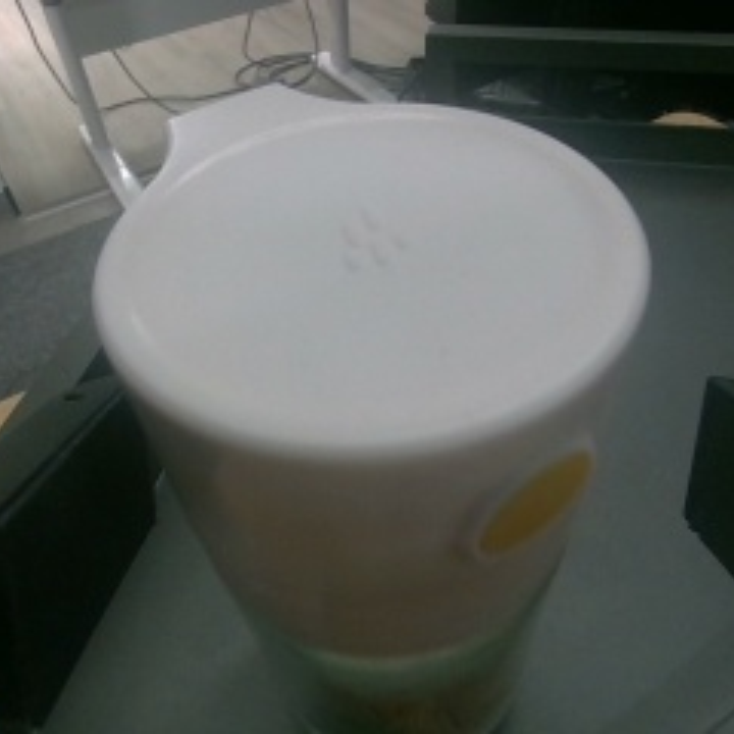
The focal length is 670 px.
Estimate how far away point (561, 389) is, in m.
0.068
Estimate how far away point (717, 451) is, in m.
0.094
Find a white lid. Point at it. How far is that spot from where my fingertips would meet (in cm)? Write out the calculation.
Where the fingertips would meet: at (420, 411), depth ~ 11.4 cm
White lid: at (371, 285), depth ~ 7.9 cm
Ahead = object depth - fingertip depth = 7.9 - 11.4 = -3.5 cm
Right of the fingertips ~ -0.9 cm
Down from the fingertips ~ -1.7 cm
Total distance = sqrt(ahead**2 + right**2 + down**2) = sqrt((-3.5)**2 + (-0.9)**2 + (-1.7)**2) = 4.0 cm
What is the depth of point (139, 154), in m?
1.901
